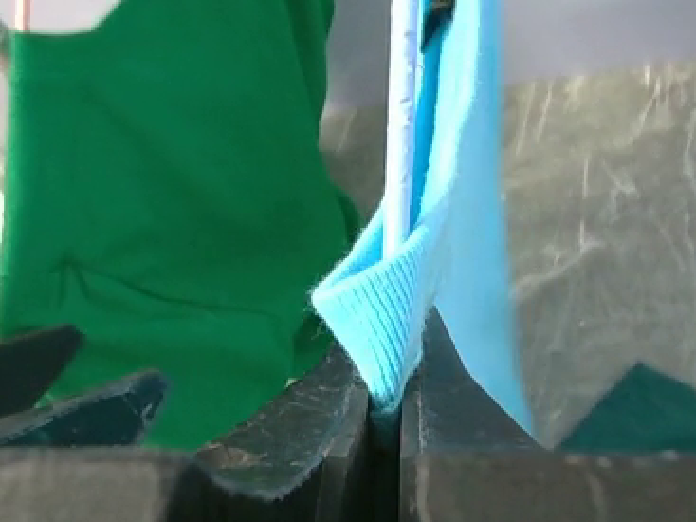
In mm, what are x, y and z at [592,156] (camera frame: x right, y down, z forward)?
(240, -102, 709)

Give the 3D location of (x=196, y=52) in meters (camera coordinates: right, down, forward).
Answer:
(-0.093, -0.129, 0.465)

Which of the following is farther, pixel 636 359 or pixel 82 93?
pixel 636 359

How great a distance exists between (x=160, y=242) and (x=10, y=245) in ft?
0.330

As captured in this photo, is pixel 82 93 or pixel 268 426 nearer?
pixel 268 426

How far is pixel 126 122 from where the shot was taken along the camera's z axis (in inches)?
16.59

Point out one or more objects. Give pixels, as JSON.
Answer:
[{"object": "t-shirt", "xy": [467, 152]}]

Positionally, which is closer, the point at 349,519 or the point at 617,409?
the point at 349,519

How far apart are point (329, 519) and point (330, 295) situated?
40 millimetres

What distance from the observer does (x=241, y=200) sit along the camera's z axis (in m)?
0.522

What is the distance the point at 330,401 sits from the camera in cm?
9.4

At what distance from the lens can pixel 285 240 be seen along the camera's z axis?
0.574 meters

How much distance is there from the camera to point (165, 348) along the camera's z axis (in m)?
0.453

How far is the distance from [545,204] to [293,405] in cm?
64.5

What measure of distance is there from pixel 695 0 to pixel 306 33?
14.58 inches

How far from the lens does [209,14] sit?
1.544 ft

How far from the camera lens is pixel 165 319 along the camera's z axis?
1.500ft

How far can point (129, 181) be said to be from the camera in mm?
430
